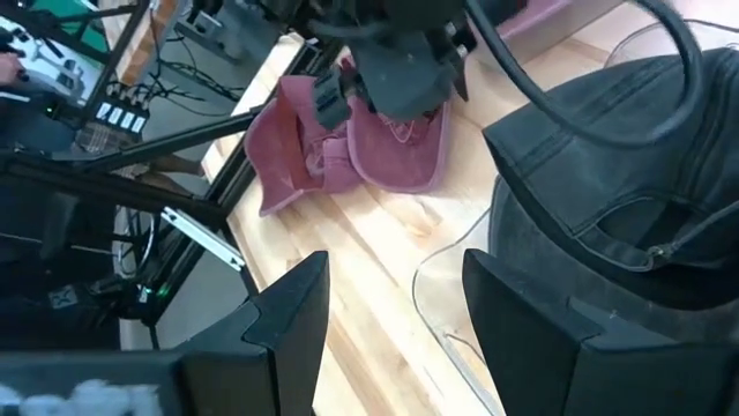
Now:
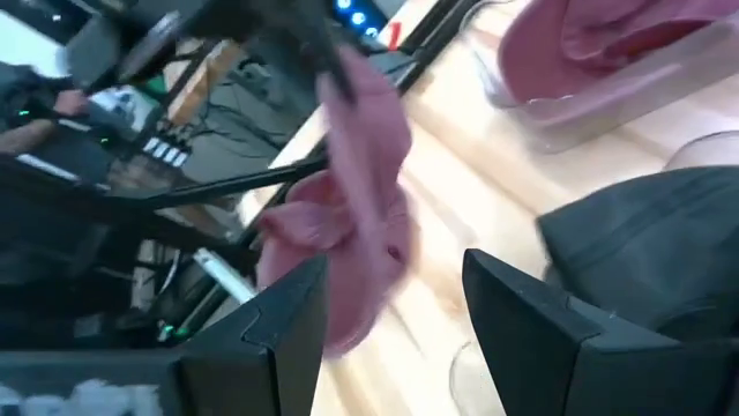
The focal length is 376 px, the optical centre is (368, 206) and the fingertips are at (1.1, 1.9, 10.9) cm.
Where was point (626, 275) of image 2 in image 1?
[570, 173]
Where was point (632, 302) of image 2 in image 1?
[576, 199]
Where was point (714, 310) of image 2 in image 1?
[649, 199]
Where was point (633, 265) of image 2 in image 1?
[575, 163]
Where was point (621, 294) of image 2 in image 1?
[566, 190]
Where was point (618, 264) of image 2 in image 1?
[561, 163]
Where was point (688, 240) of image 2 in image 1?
[624, 135]
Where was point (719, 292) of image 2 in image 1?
[653, 182]
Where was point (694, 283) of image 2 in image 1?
[631, 176]
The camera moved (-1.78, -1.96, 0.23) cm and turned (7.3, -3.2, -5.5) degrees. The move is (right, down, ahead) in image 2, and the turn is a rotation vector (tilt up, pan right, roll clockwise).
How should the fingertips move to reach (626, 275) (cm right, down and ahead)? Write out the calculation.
Match in image 1: (570, 173)
Lens distortion: small
Without the rotation = (570, 173) rotated by (-7.3, 3.2, 5.5) degrees = (598, 242)
Parallax in y = 242 - 275 = -33 px
Pixels from centre = 242 - 206 = 36 px
Depth = (focal length * move down - pixels from centre * move ahead) / parallax = (376 * (-1.96) - 36 * 0.23) / (-33) = (-736.96 - 8.28) / (-33) = -745.24 / (-33) = 22.6 cm
Right of the camera ~ 15.7 cm
Down from the camera ~ 4.2 cm
From the fingertips = (right, down, depth) - fingertips = (15.7, 4.2, 22.6) - (1.1, 1.9, 10.9) = (14.6, 2.3, 11.7) cm
Would the fingertips close on that exact spot? no
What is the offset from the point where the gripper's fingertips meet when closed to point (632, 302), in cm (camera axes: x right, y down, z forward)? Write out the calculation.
Match in image 1: (576, 199)
Lens distortion: small
Without the rotation = (576, 199) rotated by (-7.3, 3.2, 5.5) degrees = (604, 270)
Parallax in y = 270 - 302 = -32 px
Pixels from centre = 270 - 206 = 64 px
Depth = (focal length * move down - pixels from centre * move ahead) / parallax = (376 * (-1.96) - 64 * 0.23) / (-32) = (-736.96 - 14.72) / (-32) = -751.68 / (-32) = 23.5 cm
Right of the camera ~ 16.7 cm
Down from the camera ~ 6.1 cm
From the fingertips = (right, down, depth) - fingertips = (16.7, 6.1, 23.5) - (1.1, 1.9, 10.9) = (15.6, 4.2, 12.6) cm
Would the fingertips close on that exact spot? no
